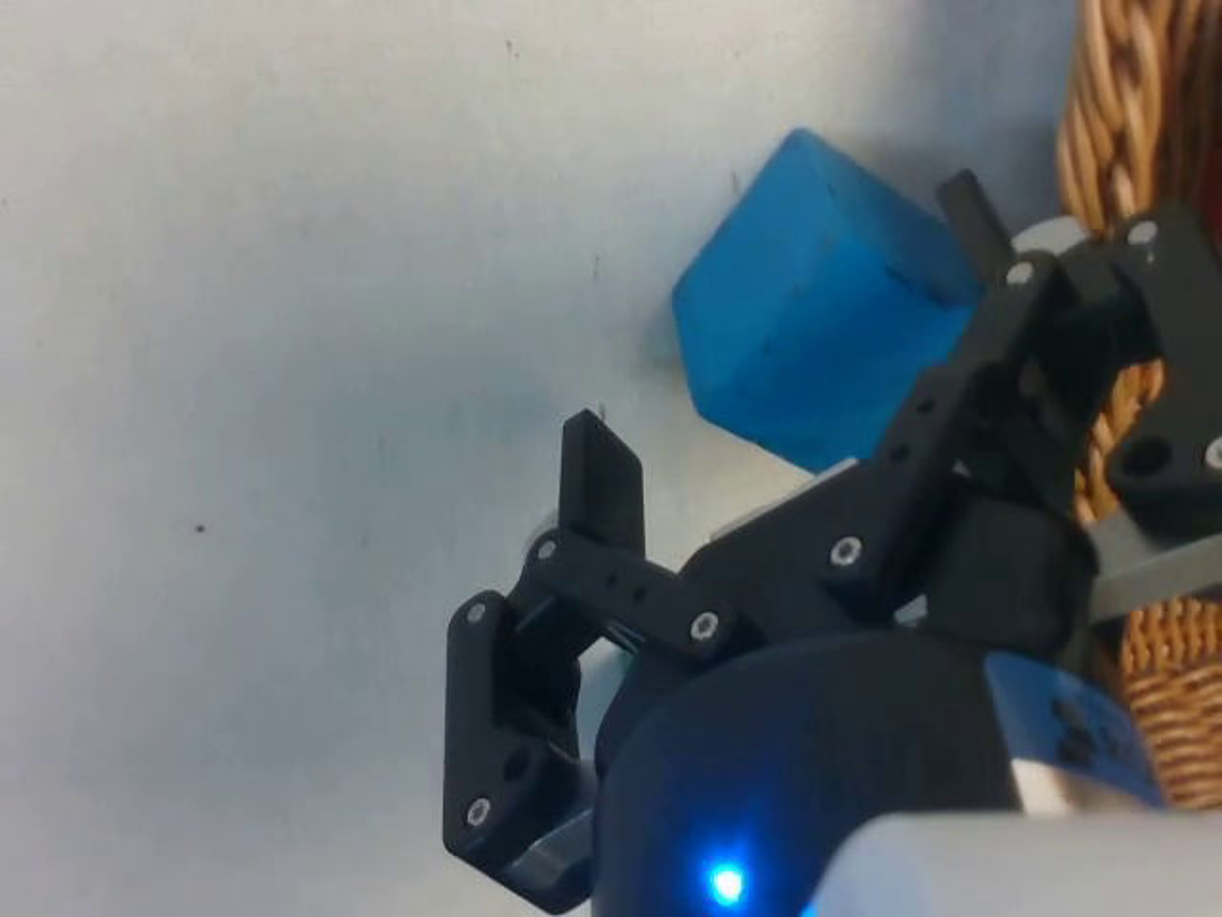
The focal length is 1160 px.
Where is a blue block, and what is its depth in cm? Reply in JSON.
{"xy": [829, 287], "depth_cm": 21.7}
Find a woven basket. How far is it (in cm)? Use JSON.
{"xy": [1135, 144], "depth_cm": 19.6}
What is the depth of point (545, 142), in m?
0.253
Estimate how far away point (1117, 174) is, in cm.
20.1
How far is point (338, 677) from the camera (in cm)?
36.0
